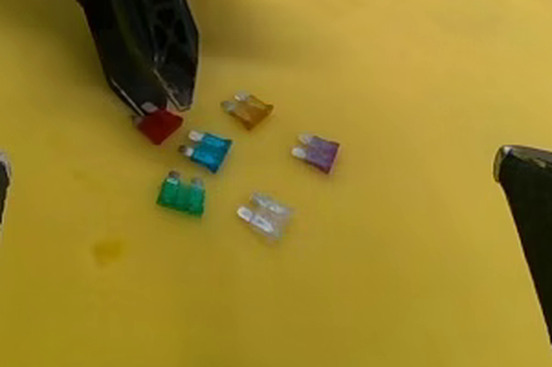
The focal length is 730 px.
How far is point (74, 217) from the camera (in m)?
0.263
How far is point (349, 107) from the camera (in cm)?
34.5
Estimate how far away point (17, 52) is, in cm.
31.2
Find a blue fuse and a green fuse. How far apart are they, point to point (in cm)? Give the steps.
Blue fuse: at (209, 151), depth ≈ 29.6 cm
Green fuse: at (180, 197), depth ≈ 27.7 cm
Offset in the image plane ≈ 2.0 cm
Depth offset = 29.6 - 27.7 = 1.9 cm
Straight-line distance = sqrt(offset in the image plane^2 + depth offset^2) = sqrt(2.0^2 + 1.9^2) = 2.8 cm
